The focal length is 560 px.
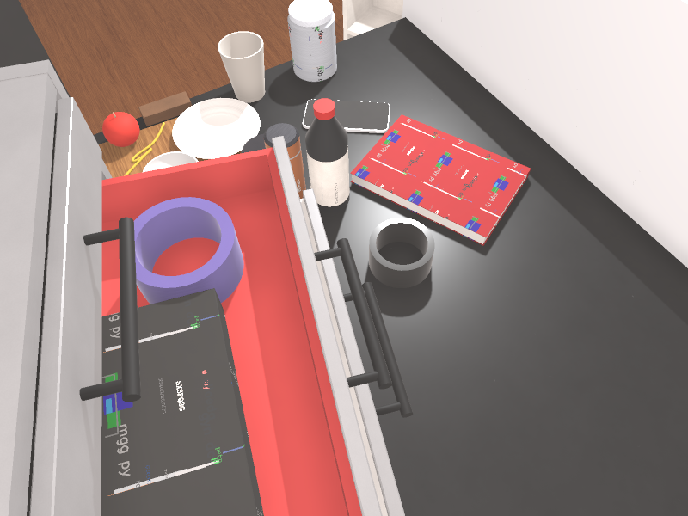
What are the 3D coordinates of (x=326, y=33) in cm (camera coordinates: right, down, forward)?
(-3.2, -40.9, 102.6)

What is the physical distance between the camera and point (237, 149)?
0.990 meters

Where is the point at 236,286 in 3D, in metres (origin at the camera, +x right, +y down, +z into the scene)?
(-0.100, 0.027, 0.526)

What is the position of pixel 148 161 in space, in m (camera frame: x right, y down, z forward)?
(-0.346, -0.171, 0.999)

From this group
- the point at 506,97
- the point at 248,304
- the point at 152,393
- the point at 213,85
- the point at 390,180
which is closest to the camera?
the point at 152,393

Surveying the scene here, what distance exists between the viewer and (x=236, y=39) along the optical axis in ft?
3.403

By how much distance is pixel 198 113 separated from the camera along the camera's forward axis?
3.446 ft

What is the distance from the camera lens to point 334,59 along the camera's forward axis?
108.9 centimetres

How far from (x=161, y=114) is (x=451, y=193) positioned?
554mm

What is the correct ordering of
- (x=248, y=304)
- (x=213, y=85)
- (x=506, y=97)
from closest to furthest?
1. (x=248, y=304)
2. (x=506, y=97)
3. (x=213, y=85)

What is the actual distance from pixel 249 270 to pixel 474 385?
374 mm

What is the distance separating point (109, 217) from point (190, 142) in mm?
472

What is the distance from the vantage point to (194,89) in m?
2.550

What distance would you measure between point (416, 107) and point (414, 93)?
0.039 m

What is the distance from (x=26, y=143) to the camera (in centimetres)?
40.5

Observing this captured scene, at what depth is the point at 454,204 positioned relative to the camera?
0.898m

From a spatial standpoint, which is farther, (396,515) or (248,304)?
(248,304)

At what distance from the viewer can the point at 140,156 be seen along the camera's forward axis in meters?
0.999

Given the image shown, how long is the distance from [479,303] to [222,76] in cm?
213.4

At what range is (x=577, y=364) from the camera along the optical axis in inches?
30.05

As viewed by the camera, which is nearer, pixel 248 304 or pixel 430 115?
pixel 248 304

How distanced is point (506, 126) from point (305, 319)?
0.722 m
